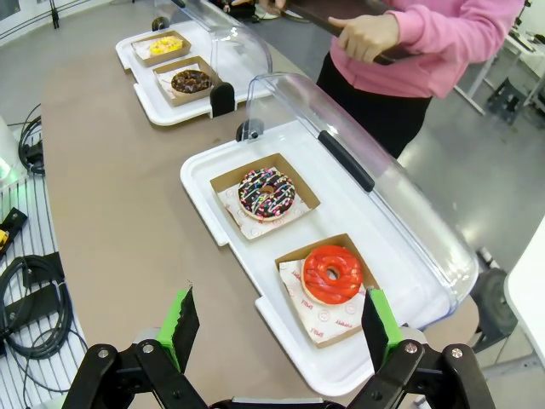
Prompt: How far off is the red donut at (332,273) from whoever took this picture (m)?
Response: 0.456 m.

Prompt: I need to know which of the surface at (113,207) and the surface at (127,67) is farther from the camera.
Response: The surface at (127,67).

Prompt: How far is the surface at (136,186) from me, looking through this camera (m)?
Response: 0.520 m.

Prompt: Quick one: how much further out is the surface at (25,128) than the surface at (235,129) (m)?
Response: 0.097 m.

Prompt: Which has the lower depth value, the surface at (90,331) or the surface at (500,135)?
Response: The surface at (90,331).

